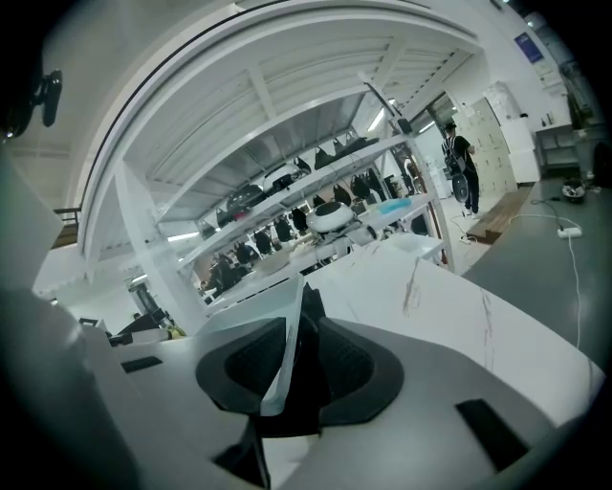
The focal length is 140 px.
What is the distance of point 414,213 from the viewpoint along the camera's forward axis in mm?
1398

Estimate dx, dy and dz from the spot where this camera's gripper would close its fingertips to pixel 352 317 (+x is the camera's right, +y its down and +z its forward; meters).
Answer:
(0.101, 0.089, 0.153)

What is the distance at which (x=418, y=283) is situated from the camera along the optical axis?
0.787 ft

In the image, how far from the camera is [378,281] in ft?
1.043

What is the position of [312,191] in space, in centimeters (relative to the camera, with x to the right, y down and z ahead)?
(7.1, -48.9, 127.9)

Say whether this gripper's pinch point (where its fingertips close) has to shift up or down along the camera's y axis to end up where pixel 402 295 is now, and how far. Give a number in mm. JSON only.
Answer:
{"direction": "down", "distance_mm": 44}

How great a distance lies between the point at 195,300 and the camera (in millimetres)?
1013

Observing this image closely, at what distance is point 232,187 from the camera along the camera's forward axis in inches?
50.27

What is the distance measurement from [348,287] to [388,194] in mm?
1334

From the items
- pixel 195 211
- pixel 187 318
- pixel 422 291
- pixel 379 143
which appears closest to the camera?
pixel 422 291

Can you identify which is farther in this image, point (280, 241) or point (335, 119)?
point (280, 241)

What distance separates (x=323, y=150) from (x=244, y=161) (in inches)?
30.60

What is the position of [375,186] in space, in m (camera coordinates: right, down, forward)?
(0.717, -0.598, 1.321)

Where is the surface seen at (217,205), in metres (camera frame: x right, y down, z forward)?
(-0.944, -0.434, 1.408)

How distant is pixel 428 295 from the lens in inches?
8.00

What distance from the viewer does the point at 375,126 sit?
106.68 inches

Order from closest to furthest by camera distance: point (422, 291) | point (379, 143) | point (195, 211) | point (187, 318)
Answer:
1. point (422, 291)
2. point (379, 143)
3. point (187, 318)
4. point (195, 211)

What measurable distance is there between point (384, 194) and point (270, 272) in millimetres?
1309

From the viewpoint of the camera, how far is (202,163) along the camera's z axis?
1.857 meters

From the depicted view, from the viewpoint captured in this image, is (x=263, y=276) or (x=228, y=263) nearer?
(x=263, y=276)

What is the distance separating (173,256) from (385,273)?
146.9 cm

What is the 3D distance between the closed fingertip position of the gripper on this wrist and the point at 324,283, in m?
0.354

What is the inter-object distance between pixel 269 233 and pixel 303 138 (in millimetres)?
954

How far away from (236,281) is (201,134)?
1.933 meters

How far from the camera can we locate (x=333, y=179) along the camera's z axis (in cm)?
119.5

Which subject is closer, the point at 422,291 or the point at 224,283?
the point at 422,291

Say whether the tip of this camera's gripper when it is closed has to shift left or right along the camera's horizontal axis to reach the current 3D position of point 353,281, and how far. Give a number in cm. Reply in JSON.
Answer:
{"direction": "right", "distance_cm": 13.8}
